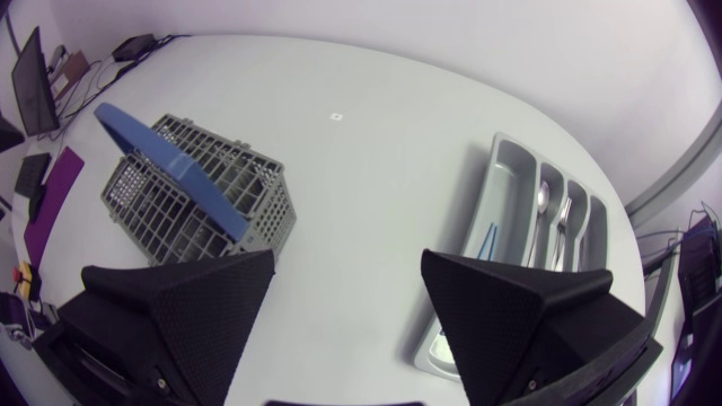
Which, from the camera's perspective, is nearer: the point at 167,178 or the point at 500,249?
the point at 167,178

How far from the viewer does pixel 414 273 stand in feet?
0.99

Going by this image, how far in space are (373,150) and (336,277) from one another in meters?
0.20

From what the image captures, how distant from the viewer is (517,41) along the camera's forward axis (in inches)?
16.18

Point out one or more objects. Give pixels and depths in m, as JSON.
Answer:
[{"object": "organizer", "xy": [510, 185], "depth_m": 0.372}, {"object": "basket", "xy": [199, 197], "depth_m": 0.143}]

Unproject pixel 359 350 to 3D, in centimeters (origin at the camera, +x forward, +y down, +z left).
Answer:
(25.4, 18.5, -1.0)

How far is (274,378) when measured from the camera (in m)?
0.23

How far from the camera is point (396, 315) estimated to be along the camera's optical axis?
0.28m

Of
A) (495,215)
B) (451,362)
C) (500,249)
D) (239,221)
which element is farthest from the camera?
(495,215)

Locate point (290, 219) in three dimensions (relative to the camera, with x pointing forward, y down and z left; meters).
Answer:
(0.310, 0.036, 0.074)

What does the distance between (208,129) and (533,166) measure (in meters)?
0.57

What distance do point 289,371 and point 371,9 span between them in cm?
68.7

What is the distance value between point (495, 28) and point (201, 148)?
0.60 metres

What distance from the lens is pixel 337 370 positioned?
0.24 meters

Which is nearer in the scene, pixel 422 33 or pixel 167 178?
pixel 167 178

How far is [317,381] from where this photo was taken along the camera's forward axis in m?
0.23

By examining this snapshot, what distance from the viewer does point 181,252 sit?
18.7 centimetres

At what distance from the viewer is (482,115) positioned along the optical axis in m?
0.46
